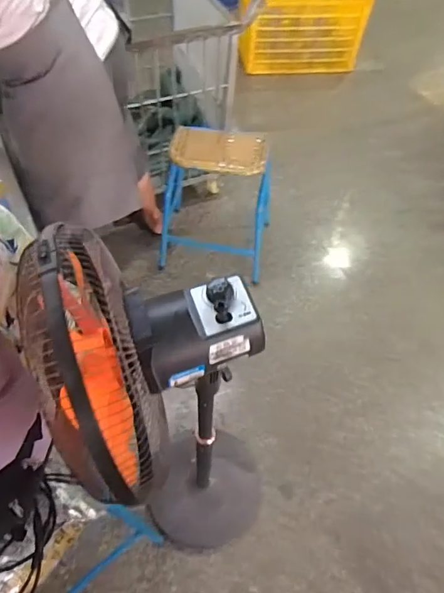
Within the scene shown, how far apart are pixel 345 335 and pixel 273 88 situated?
5.614ft

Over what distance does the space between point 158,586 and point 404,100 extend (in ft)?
8.135

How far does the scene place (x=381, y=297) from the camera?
176.0 centimetres

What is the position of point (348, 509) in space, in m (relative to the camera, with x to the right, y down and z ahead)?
(0.379, 0.633, 1.352)

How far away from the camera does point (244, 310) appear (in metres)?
0.534

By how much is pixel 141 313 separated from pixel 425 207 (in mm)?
1929

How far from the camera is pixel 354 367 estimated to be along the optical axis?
1.598 meters

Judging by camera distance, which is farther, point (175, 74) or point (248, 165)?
point (175, 74)

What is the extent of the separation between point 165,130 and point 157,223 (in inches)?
14.01

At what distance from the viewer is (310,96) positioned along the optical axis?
264.3 cm

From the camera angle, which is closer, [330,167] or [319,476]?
[319,476]

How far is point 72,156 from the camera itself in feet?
3.727

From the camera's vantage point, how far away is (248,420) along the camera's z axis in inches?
59.11

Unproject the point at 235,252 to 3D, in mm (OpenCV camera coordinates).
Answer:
(57, -188, 1926)

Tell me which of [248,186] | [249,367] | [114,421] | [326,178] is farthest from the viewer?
[326,178]

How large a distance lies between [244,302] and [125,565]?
106.8 centimetres

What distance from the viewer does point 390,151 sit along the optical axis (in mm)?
2410

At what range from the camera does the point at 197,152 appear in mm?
1508

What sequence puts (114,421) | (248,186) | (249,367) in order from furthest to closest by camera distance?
(248,186)
(249,367)
(114,421)

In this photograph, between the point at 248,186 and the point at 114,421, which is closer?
the point at 114,421

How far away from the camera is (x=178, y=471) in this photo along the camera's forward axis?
1.323 metres

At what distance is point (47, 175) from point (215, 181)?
1.005 metres

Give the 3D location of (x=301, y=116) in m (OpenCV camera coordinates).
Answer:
(0.462, -1.037, 2.617)
